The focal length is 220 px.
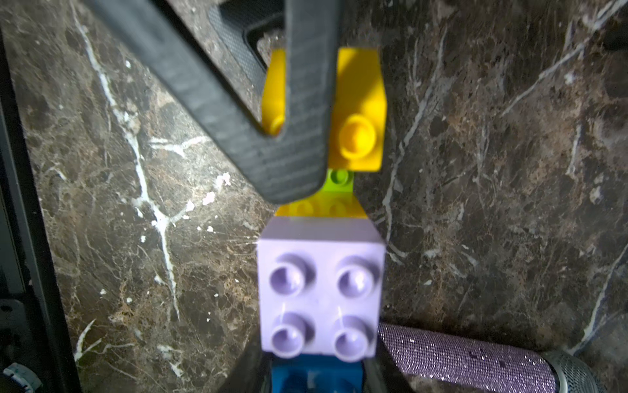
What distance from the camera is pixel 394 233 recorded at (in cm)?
22.0

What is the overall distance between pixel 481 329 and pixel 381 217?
171 millimetres

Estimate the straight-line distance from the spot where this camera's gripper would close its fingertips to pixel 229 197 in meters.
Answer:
0.149

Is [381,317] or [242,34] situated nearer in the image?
[242,34]

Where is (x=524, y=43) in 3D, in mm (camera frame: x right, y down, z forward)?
(181, -126, 187)

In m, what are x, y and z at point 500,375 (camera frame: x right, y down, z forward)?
(0.179, 0.153, 0.207)

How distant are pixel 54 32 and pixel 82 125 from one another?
6.8 centimetres

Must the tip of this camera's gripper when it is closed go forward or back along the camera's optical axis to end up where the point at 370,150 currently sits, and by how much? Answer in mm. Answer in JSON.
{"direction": "back", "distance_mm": 44}

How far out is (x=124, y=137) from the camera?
7.74 inches

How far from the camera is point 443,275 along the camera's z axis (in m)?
0.230

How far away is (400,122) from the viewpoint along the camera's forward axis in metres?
0.198

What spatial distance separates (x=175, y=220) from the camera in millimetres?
213

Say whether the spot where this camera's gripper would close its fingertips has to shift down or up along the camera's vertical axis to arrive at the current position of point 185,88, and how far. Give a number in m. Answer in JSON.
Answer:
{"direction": "up", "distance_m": 0.071}

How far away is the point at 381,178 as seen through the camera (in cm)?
20.8

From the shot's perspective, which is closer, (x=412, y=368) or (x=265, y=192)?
(x=265, y=192)

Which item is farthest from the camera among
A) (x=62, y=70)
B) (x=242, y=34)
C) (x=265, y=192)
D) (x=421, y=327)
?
(x=421, y=327)

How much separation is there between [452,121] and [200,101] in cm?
22.1

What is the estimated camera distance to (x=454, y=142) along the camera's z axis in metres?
0.202

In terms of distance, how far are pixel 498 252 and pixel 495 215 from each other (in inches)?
1.52

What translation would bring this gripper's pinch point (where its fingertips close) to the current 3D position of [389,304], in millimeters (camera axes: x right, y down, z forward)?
(84, 52, 141)

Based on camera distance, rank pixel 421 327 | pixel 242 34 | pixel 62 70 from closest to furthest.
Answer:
pixel 242 34 → pixel 62 70 → pixel 421 327

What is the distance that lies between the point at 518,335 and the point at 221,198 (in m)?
0.352

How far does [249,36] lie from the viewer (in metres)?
0.109

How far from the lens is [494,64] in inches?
7.47

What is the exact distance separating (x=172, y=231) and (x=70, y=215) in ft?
0.315

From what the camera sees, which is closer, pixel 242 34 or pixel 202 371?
pixel 242 34

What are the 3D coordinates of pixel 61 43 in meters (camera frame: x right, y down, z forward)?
(-0.205, -0.122, 0.181)
